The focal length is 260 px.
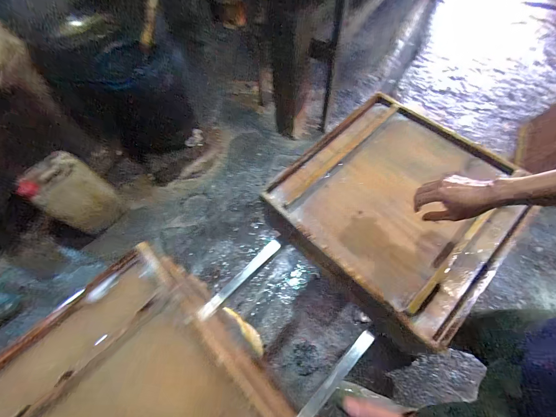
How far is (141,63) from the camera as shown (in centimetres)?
146.4

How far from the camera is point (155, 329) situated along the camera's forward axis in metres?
0.45

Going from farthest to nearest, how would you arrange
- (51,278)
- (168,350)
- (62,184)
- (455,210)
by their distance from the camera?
(51,278) → (62,184) → (455,210) → (168,350)

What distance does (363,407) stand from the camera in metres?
0.33

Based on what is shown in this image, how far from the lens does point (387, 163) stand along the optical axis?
2.511 feet

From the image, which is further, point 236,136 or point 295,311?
point 236,136

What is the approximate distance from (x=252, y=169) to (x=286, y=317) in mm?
899

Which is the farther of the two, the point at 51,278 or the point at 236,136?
the point at 236,136

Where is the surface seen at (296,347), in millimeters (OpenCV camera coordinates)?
(82, 606, 1152)

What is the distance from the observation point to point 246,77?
1822mm

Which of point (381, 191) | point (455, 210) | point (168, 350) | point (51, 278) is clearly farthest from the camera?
point (51, 278)

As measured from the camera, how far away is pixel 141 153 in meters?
1.60

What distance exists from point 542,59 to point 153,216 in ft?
9.25

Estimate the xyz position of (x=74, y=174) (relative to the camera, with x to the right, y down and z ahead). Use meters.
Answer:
(-0.963, -0.163, 1.252)

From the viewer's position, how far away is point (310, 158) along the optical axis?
2.522ft

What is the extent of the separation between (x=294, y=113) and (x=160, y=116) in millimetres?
892

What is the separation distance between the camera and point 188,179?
1.67m

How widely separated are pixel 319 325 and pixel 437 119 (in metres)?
1.55

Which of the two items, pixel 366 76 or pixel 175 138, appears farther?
pixel 366 76

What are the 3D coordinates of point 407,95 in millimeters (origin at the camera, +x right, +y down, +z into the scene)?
(938, -822, 1913)

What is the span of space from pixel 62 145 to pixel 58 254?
611 millimetres

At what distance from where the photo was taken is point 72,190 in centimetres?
125.4

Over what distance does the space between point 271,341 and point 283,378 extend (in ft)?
0.50
